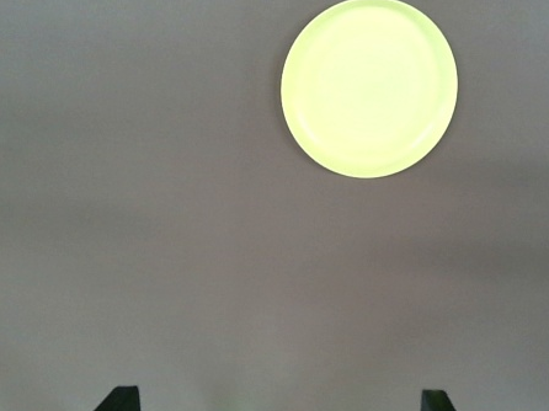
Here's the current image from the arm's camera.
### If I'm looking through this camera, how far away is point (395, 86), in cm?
Approximately 50.7 cm.

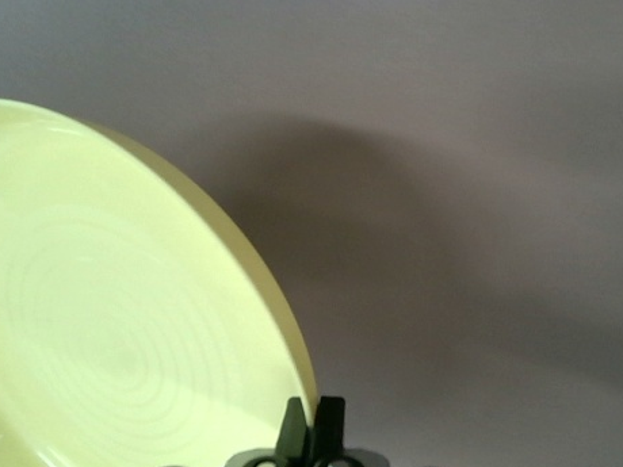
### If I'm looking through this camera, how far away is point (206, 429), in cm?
Approximately 18.9 cm.

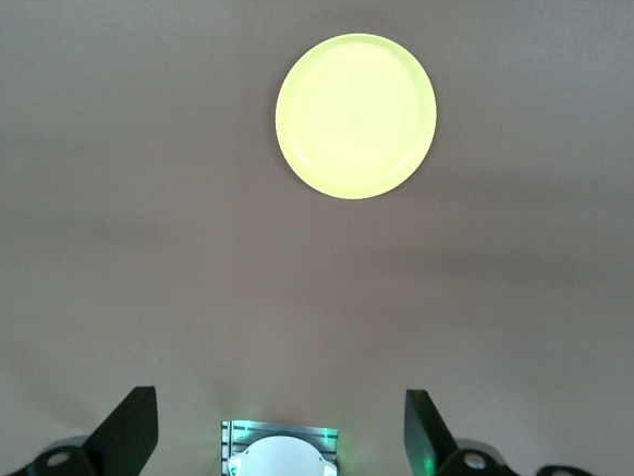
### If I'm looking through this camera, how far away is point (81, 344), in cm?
Approximately 63.6 cm.

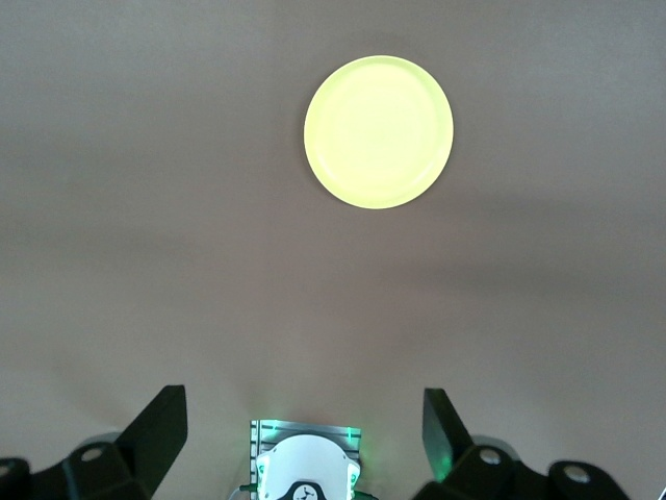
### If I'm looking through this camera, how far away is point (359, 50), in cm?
Approximately 47.9 cm.

